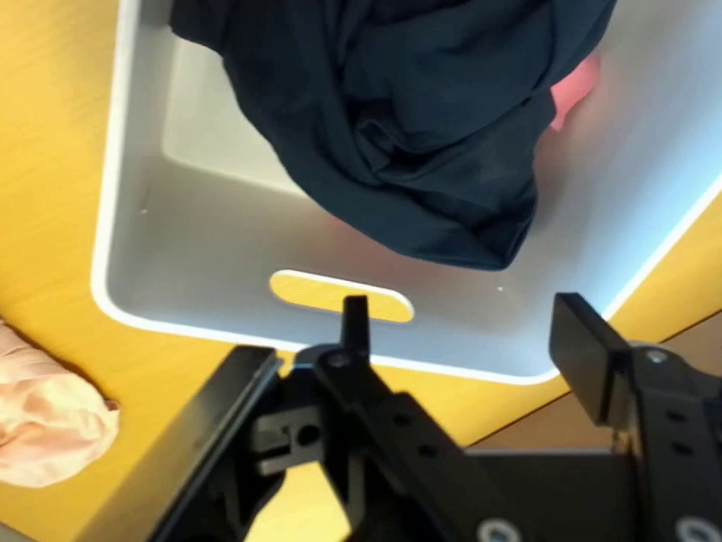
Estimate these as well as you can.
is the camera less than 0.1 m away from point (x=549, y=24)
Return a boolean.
False
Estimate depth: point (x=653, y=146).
Roughly 0.295 m
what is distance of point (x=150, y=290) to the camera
Roughly 0.300 m
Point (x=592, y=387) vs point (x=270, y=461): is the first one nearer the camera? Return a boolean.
False
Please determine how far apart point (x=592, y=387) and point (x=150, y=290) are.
Roughly 0.238 m
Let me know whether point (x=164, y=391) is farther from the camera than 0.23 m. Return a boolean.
True
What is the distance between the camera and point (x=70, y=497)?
Roughly 0.655 m
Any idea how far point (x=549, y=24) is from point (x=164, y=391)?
Roughly 0.482 m
